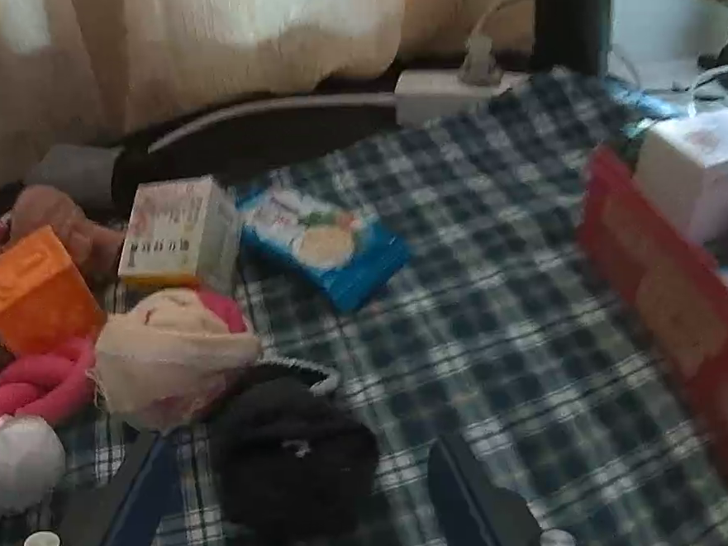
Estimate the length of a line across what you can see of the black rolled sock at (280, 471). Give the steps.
True size ≈ 5.4 cm
Opposite edges: (236, 528), (335, 402)
Apparent size = √((335 − 236)² + (528 − 402)²) = 160 px
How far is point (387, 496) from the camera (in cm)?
17.6
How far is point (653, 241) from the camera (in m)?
0.177
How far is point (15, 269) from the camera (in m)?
0.240
